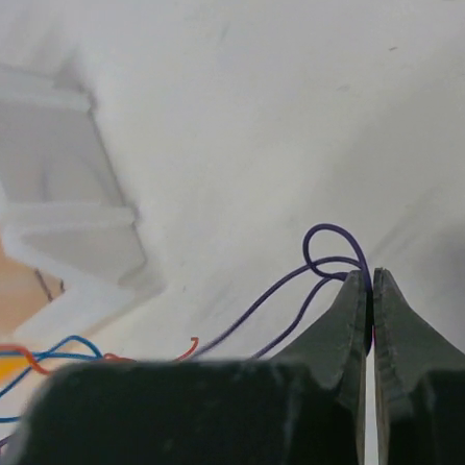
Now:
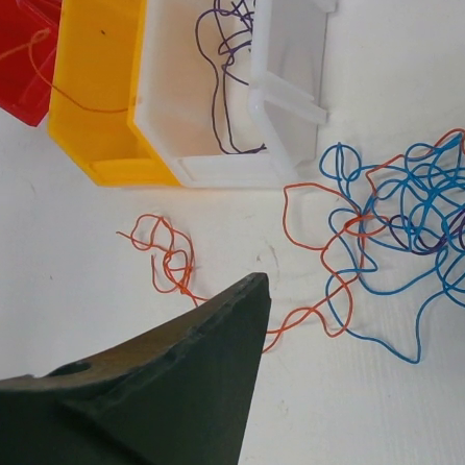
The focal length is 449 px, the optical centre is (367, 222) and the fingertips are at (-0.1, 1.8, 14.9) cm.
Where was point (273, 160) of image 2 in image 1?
[85, 289]
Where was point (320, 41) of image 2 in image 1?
[93, 141]
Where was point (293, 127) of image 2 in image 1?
[94, 243]
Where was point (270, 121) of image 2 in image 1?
[43, 253]
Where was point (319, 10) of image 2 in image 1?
[74, 112]
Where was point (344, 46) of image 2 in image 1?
[120, 133]
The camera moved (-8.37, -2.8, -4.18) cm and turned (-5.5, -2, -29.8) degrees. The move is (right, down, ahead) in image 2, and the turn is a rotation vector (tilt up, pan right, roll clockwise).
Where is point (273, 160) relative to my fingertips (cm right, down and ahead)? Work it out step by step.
In image 1: (85, 289)
Lens distortion: small
With the camera's turn undone = (85, 289) rotated by (5.5, 2, 29.8) degrees = (119, 104)
Shift in x = 119 - 273 = -154 px
Pixels from centre = 119 - 367 = -248 px
Depth = (focal length · move right - pixels from centre · move ahead) / shift = (449 · (-8.37) - (-248) · (-4.18)) / (-154) = (-3758.13 - 1036.64) / (-154) = -4794.77 / (-154) = 31.1 cm
Right of the camera = (x - centre x) · depth / focal length = (273 - 367) · 31.1 / 449 = -6.5 cm
Down from the camera = (y - centre y) · depth / focal length = (160 - 222) · 31.1 / 449 = -4.3 cm
Offset = (right, down, depth) - fingertips = (-6.5, -4.3, 31.1) - (-0.1, 1.8, 14.9) = (-6.4, -6.1, 16.2) cm
Between the fingers? no
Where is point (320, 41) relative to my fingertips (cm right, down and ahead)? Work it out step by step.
In image 1: (93, 141)
Lens distortion: small
With the camera's turn undone = (93, 141) rotated by (5.5, 2, 29.8) degrees = (192, -26)
Shift in x = 192 - 320 = -128 px
Pixels from centre = 192 - 367 = -175 px
Depth = (focal length · move right - pixels from centre · move ahead) / shift = (449 · (-8.37) - (-175) · (-4.18)) / (-128) = (-3758.13 - 731.5) / (-128) = -4489.63 / (-128) = 35.1 cm
Right of the camera = (x - centre x) · depth / focal length = (320 - 367) · 35.1 / 449 = -3.7 cm
Down from the camera = (y - centre y) · depth / focal length = (41 - 222) · 35.1 / 449 = -14.1 cm
Offset = (right, down, depth) - fingertips = (-3.7, -14.1, 35.1) - (-0.1, 1.8, 14.9) = (-3.6, -15.9, 20.2) cm
Between the fingers? no
